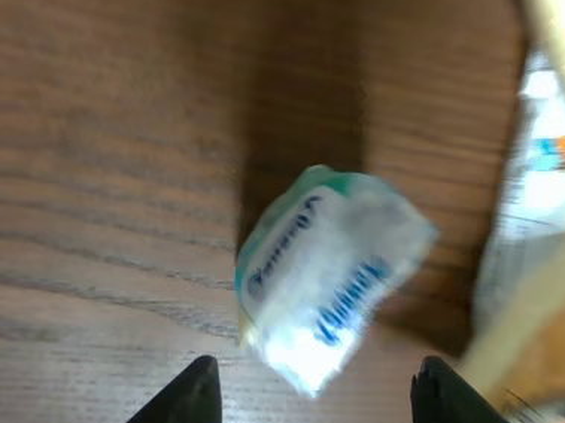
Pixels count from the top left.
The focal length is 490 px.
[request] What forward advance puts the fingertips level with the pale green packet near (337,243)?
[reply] 3.4 centimetres
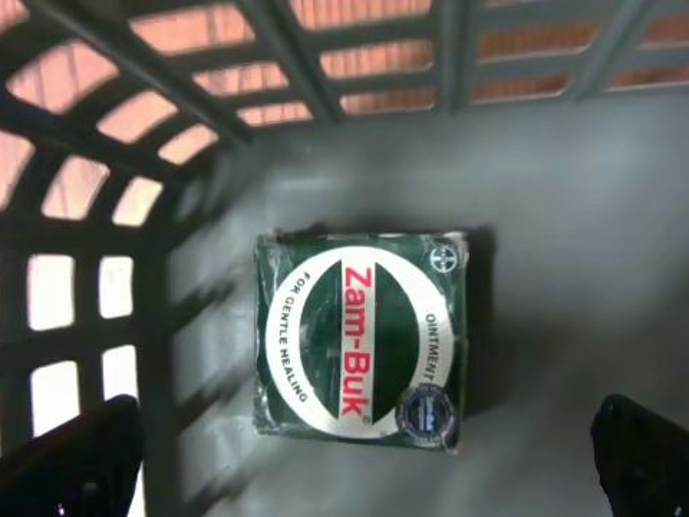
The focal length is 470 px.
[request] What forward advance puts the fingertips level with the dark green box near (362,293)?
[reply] 4.5 centimetres
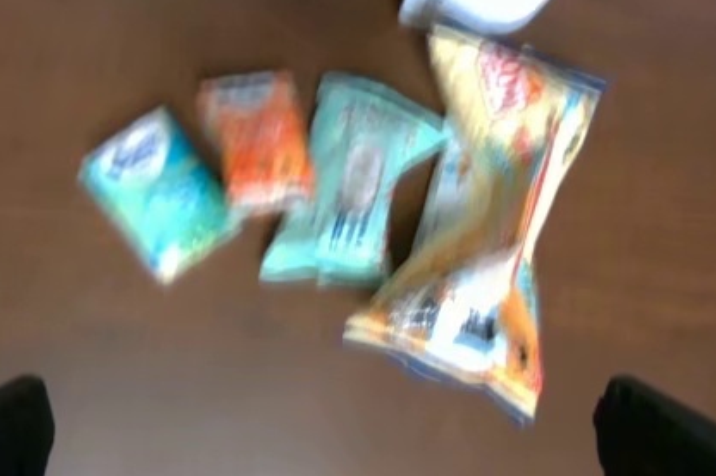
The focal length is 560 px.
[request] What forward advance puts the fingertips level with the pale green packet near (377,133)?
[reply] 23.3 centimetres
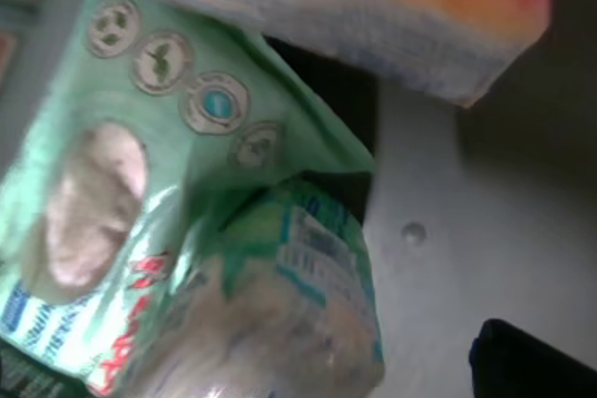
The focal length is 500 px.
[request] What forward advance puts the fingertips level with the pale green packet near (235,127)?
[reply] 2.7 centimetres
